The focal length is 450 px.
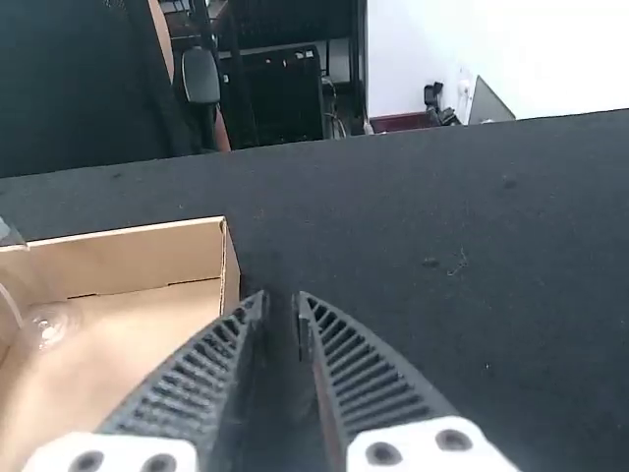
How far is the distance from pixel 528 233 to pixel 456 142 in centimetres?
10.2

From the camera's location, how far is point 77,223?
1.156 ft

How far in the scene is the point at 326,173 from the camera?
0.352 meters

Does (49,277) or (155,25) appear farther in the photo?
(155,25)

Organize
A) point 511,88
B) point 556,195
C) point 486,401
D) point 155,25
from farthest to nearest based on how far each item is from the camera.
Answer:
1. point 511,88
2. point 155,25
3. point 556,195
4. point 486,401

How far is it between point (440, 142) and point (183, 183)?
0.211 m

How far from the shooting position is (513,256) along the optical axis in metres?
0.272

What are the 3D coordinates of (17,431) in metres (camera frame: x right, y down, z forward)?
(-0.157, 0.107, 0.240)

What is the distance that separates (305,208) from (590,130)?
22.2cm

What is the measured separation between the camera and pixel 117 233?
261 millimetres

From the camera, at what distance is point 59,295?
0.918 ft

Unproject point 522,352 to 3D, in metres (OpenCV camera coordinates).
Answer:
(0.111, 0.062, 0.232)

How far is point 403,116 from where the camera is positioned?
147.2 centimetres

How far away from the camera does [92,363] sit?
26.4 cm

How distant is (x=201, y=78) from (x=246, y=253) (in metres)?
0.554

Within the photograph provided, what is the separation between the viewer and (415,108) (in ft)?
4.889

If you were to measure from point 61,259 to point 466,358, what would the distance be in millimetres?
238

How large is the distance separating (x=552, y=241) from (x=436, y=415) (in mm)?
230

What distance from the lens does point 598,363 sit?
0.731 feet

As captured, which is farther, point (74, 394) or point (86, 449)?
point (74, 394)

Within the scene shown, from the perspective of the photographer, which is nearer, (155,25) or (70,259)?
(70,259)

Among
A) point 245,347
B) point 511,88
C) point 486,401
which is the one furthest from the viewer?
point 511,88

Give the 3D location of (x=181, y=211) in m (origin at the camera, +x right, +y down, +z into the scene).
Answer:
(-0.097, -0.016, 0.345)
